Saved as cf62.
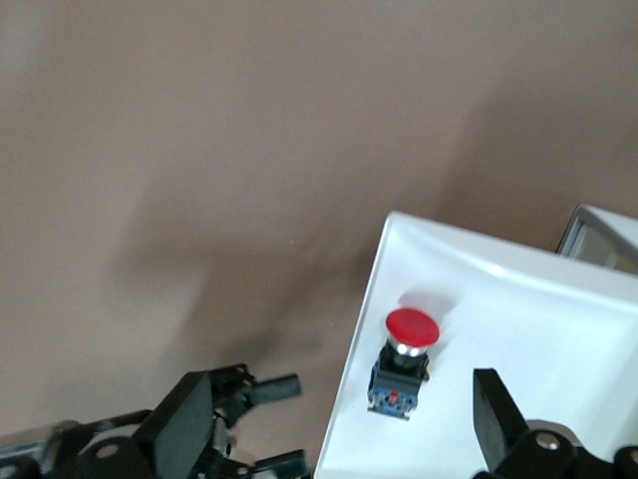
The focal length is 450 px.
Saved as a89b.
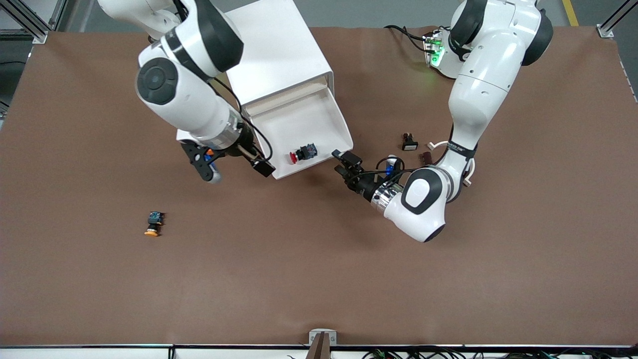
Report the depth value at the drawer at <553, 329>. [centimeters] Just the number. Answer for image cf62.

32.6

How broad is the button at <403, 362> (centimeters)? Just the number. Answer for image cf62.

3.8

